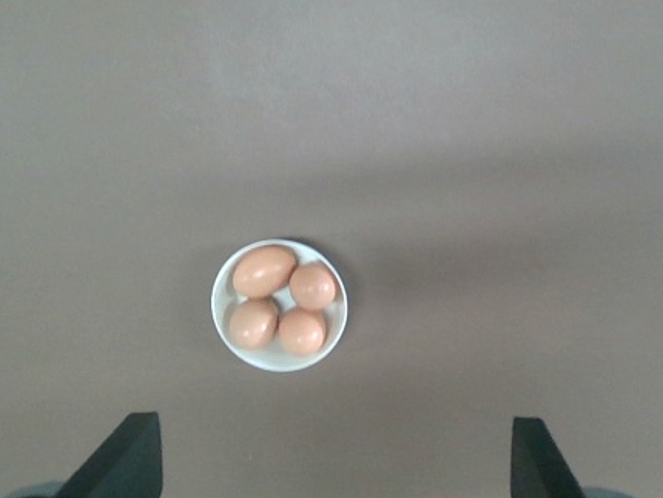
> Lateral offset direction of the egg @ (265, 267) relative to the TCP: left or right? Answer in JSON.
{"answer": "left"}
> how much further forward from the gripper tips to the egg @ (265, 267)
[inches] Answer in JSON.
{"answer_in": 14.1}
